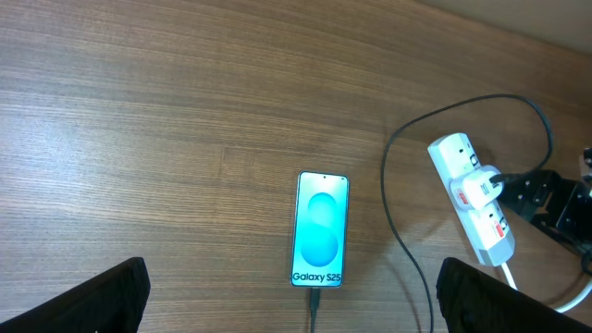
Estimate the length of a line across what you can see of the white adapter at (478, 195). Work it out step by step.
Physical size ~ 20.8 cm
Edge pixels: (451, 135), (508, 259)
Size in pixels = sqrt((508 - 451)**2 + (259 - 135)**2) = 136 px
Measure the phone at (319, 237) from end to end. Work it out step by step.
Physical size ~ 14.4 cm
Edge pixels: (316, 285), (324, 174)
Size in pixels = sqrt((324 - 316)**2 + (285 - 174)**2) = 111 px
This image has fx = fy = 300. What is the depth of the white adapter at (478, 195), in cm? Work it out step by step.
Distance = focal length * physical size / size in pixels = 300 * 20.8 / 136 = 45.9 cm
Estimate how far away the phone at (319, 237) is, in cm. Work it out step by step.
Distance = focal length * physical size / size in pixels = 300 * 14.4 / 111 = 38.9 cm
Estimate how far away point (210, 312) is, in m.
0.351
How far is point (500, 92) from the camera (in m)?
0.520
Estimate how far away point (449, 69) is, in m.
0.494
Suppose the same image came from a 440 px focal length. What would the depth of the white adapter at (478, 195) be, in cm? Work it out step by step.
Distance = focal length * physical size / size in pixels = 440 * 20.8 / 136 = 67.3 cm
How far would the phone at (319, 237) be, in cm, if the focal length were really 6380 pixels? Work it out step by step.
Distance = focal length * physical size / size in pixels = 6380 * 14.4 / 111 = 827.7 cm
